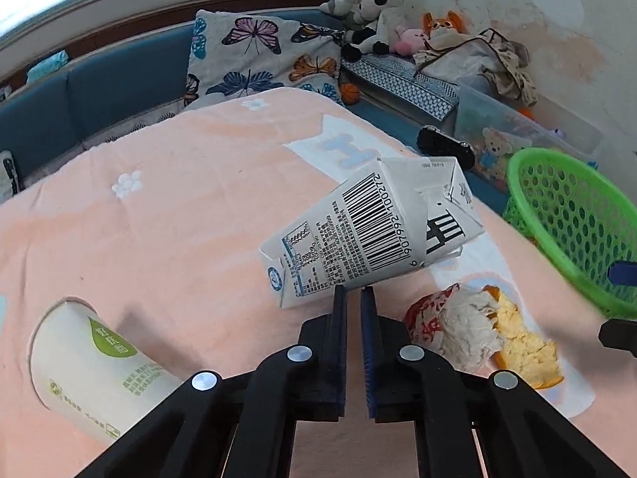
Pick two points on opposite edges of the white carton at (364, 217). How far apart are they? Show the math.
Physical size: about 3.9 cm
Opposite edges: (351, 176), (384, 279)
Apparent size = sqrt((384 - 351)^2 + (279 - 176)^2) = 108 px
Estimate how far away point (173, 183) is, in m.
0.266
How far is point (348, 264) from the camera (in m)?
0.116
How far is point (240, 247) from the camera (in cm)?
22.0
